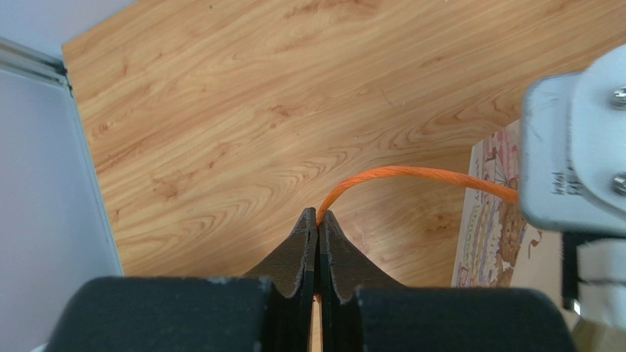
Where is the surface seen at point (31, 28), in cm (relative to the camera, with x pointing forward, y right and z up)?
(46.2, -38.8, 20.3)

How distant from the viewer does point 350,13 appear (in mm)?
392

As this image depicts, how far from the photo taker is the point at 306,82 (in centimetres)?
40.3

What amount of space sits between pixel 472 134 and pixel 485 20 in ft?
0.409

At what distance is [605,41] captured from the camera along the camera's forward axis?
0.322m

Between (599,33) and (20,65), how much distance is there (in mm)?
729

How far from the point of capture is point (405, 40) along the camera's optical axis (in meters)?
0.374

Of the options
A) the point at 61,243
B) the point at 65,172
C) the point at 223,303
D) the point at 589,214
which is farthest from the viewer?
the point at 65,172

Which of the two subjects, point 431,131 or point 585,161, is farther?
point 431,131

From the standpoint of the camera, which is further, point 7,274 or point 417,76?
point 7,274

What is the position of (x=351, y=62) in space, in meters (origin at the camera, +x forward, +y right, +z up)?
(0.389, 0.045, 0.133)

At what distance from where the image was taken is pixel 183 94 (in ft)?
1.470

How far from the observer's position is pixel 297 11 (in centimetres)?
41.0

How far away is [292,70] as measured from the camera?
1.340ft

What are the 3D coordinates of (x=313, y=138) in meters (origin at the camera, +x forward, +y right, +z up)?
(0.398, 0.000, 0.044)

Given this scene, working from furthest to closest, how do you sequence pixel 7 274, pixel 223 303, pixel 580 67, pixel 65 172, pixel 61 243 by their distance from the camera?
pixel 65 172, pixel 61 243, pixel 7 274, pixel 580 67, pixel 223 303

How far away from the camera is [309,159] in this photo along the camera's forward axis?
39.8 cm

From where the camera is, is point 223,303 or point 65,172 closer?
point 223,303

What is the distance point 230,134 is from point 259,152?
1.82 inches

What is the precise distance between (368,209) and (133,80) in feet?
1.218

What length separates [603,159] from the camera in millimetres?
73

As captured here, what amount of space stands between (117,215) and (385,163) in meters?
0.372

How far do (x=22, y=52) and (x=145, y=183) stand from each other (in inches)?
10.62
